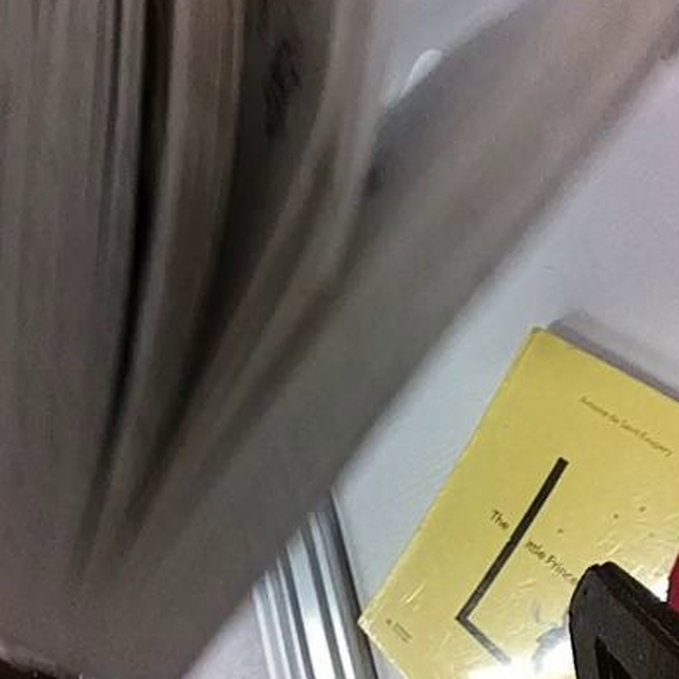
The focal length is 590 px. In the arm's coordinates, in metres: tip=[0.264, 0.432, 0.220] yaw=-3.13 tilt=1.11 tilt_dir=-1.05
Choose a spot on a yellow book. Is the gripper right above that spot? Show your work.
Yellow book: at (587, 468)
Spot straight below the gripper: (658, 553)
Offset right in the image ≈ -0.032 m
Offset up in the image ≈ 0.047 m
Image right, in the arm's axes = (cos(yaw), sin(yaw)) = (cos(-3.13), sin(-3.13)) = (-1.000, -0.012)
Image up, in the arm's axes = (-sin(yaw), cos(yaw)) = (0.012, -1.000)
Move = offset right × image right + offset up × image up = -0.032 × (-1.000, -0.012) + 0.047 × (0.012, -1.000) = (0.033, -0.047) m
New position = tip + move = (0.264, 0.432) + (0.033, -0.047) = (0.297, 0.385) m
Distance to move = √(0.033² + (-0.047)²) = 0.057 m
Lined up (within 0.02 m)? 0.057 ≥ 0.02, so no
